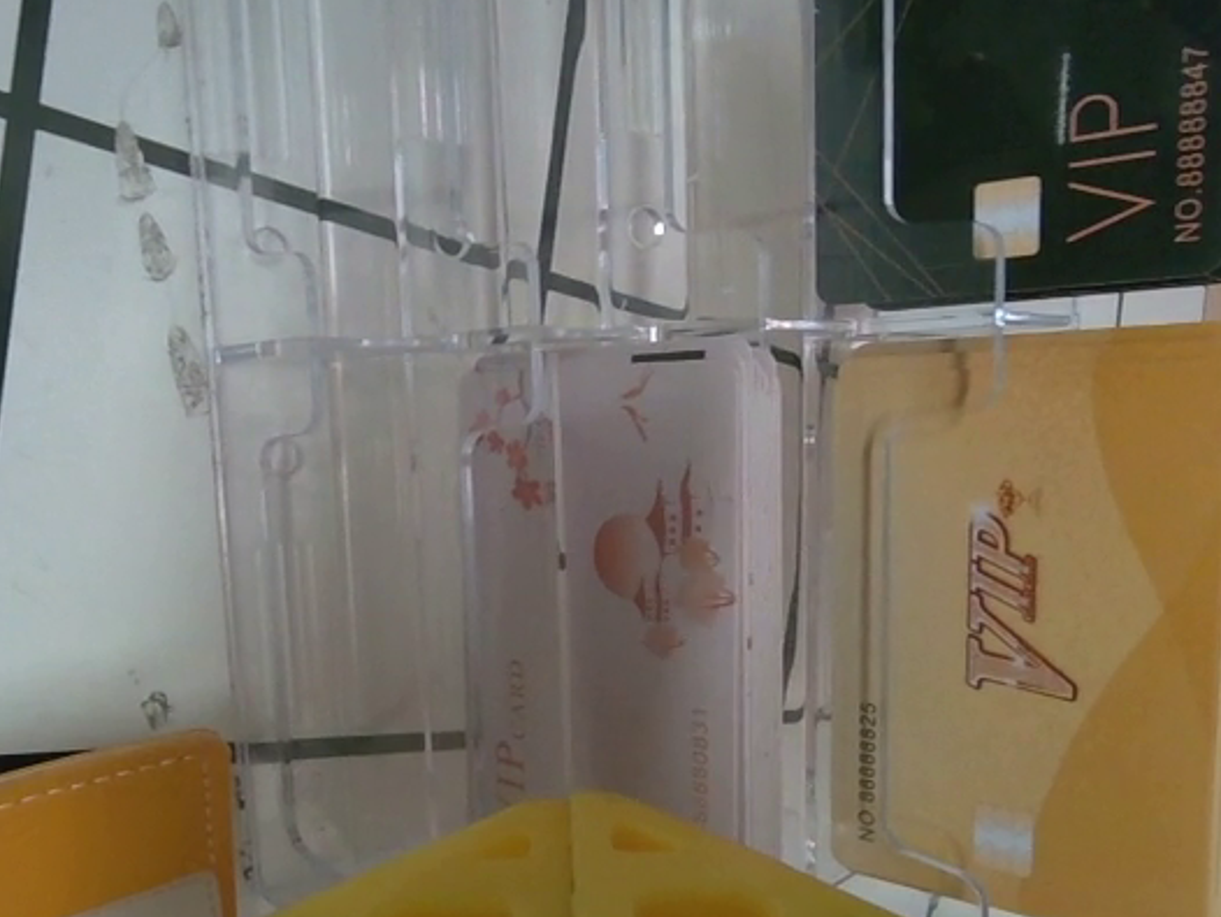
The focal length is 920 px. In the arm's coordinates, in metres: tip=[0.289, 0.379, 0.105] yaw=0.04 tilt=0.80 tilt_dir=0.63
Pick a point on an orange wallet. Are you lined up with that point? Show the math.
Orange wallet: pixel (19, 853)
Going straight down, the gripper lands at: (244, 693)
Error right in the image ≈ -0.038 m
Error up in the image ≈ -0.013 m
Image right, in the arm's axes = (cos(yaw), sin(yaw)) = (cos(0.04), sin(0.04)) = (0.999, 0.040)
Image up, in the arm's axes = (-sin(yaw), cos(yaw)) = (-0.040, 0.999)
Move = error right × image right + error up × image up = -0.038 × (0.999, 0.040) + (-0.013) × (-0.040, 0.999) = (-0.037, -0.015) m
Goal = tip + move = (0.289, 0.379) + (-0.037, -0.015) = (0.252, 0.364) m
Length of the move = √((-0.037)² + (-0.015)²) = 0.040 m
Lined up (within 0.02 m)? 0.040 ≥ 0.02, so no
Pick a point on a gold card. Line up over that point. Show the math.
Gold card: pixel (1041, 621)
Going straight down, the gripper lands at: (244, 693)
Error right in the image ≈ 0.079 m
Error up in the image ≈ 0.016 m
Image right, in the arm's axes = (cos(yaw), sin(yaw)) = (cos(0.04), sin(0.04)) = (0.999, 0.040)
Image up, in the arm's axes = (-sin(yaw), cos(yaw)) = (-0.040, 0.999)
Move = error right × image right + error up × image up = 0.079 × (0.999, 0.040) + 0.016 × (-0.040, 0.999) = (0.078, 0.019) m
Goal = tip + move = (0.289, 0.379) + (0.078, 0.019) = (0.367, 0.398) m
Length of the move = √(0.078² + 0.019²) = 0.080 m
Lined up already (within 0.02 m)? 0.080 ≥ 0.02, so no
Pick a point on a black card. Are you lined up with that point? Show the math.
Black card: pixel (1017, 107)
Going straight down, the gripper lands at: (244, 693)
Error right in the image ≈ 0.075 m
Error up in the image ≈ 0.088 m
Image right, in the arm's axes = (cos(yaw), sin(yaw)) = (cos(0.04), sin(0.04)) = (0.999, 0.040)
Image up, in the arm's axes = (-sin(yaw), cos(yaw)) = (-0.040, 0.999)
Move = error right × image right + error up × image up = 0.075 × (0.999, 0.040) + 0.088 × (-0.040, 0.999) = (0.071, 0.091) m
Goal = tip + move = (0.289, 0.379) + (0.071, 0.091) = (0.360, 0.470) m
Length of the move = √(0.071² + 0.091²) = 0.115 m
Lined up (within 0.02 m)? 0.115 ≥ 0.02, so no
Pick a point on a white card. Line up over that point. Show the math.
White card: pixel (632, 572)
Going straight down, the gripper lands at: (244, 693)
Error right in the image ≈ 0.034 m
Error up in the image ≈ 0.024 m
Image right, in the arm's axes = (cos(yaw), sin(yaw)) = (cos(0.04), sin(0.04)) = (0.999, 0.040)
Image up, in the arm's axes = (-sin(yaw), cos(yaw)) = (-0.040, 0.999)
Move = error right × image right + error up × image up = 0.034 × (0.999, 0.040) + 0.024 × (-0.040, 0.999) = (0.033, 0.025) m
Goal = tip + move = (0.289, 0.379) + (0.033, 0.025) = (0.322, 0.404) m
Length of the move = √(0.033² + 0.025²) = 0.041 m
Lined up already (within 0.02 m)? 0.041 ≥ 0.02, so no
